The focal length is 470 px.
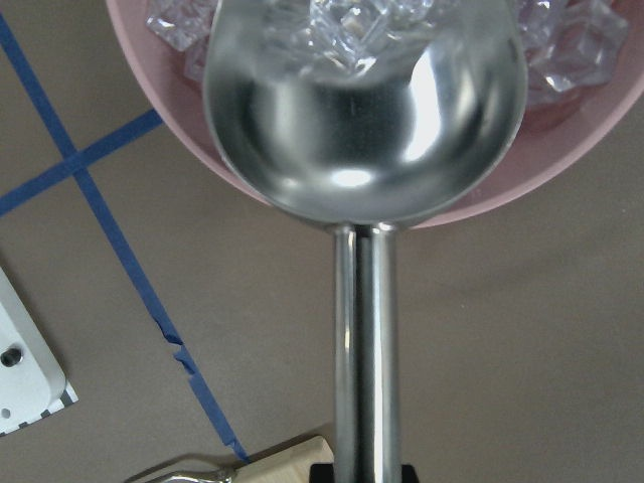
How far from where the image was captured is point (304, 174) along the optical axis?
131 mm

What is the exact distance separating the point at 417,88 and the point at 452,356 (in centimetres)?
18.9

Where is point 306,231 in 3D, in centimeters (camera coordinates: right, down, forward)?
(-1.0, -0.5, 26.9)

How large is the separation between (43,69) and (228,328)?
0.611 feet

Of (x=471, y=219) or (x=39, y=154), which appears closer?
(x=471, y=219)

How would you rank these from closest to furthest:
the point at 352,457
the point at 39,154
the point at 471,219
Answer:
the point at 352,457
the point at 471,219
the point at 39,154

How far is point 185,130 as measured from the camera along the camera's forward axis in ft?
0.56

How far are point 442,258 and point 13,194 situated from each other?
261 mm

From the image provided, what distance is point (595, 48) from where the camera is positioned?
0.17 m

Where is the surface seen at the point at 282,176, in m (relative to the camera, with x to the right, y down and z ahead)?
(-0.012, -0.018, 0.132)

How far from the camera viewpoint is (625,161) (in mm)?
244

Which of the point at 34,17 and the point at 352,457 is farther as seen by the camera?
the point at 34,17

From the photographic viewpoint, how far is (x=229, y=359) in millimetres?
289

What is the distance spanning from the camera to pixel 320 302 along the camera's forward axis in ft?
0.91

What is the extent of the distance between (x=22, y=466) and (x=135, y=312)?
14.6cm

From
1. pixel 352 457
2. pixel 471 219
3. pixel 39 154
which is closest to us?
pixel 352 457

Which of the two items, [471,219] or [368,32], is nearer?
[368,32]

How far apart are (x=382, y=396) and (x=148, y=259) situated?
0.21 meters

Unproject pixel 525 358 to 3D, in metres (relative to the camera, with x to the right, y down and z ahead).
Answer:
(0.117, 0.069, 0.268)

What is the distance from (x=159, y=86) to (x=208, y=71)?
4.5cm

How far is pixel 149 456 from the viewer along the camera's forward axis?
1.007ft

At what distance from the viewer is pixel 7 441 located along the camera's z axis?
317 millimetres

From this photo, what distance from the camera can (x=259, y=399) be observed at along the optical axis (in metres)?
0.29
